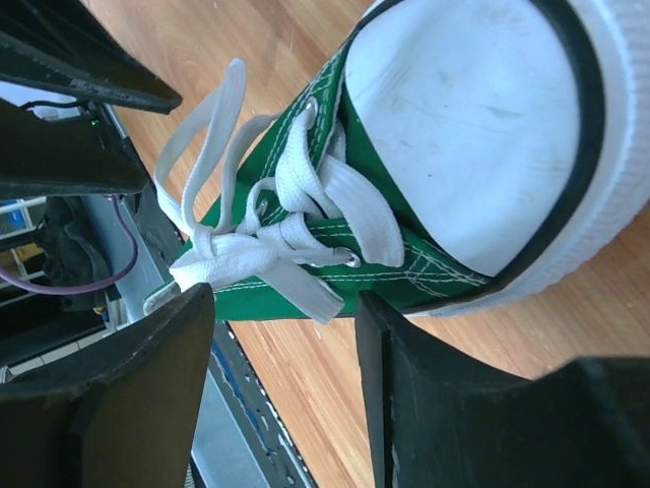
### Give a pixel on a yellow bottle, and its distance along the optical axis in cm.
I can't find the yellow bottle in this picture.

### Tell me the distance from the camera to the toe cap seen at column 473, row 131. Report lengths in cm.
Its depth is about 9 centimetres.

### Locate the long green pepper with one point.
I can't find the long green pepper in this picture.

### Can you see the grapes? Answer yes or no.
No

